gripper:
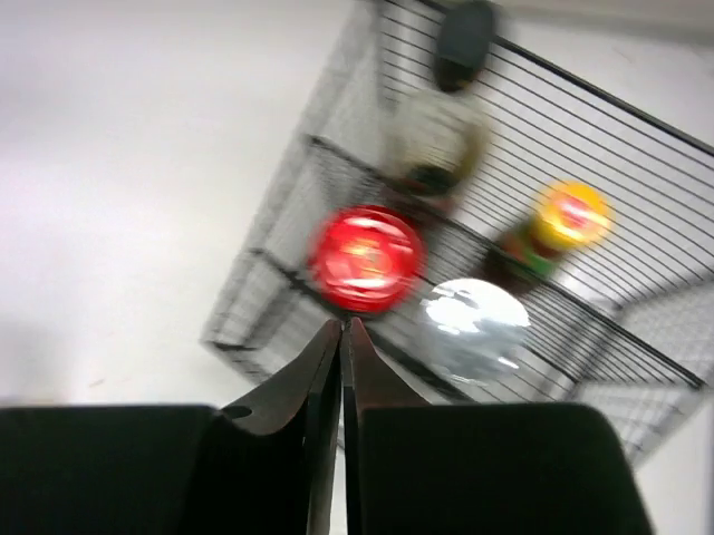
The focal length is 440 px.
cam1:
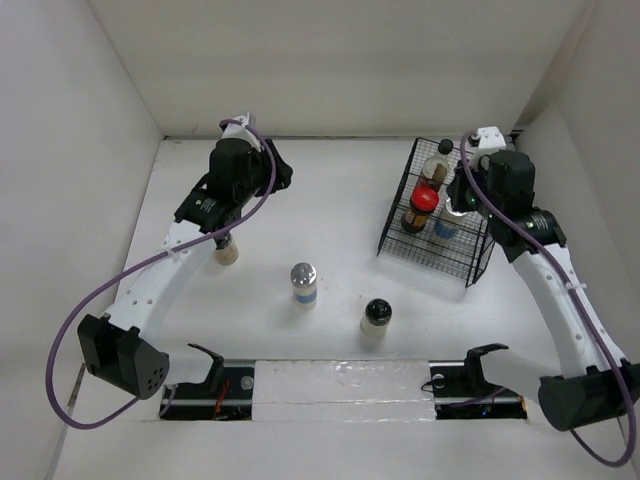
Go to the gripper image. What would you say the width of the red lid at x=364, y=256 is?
Roughly 0.063 m.
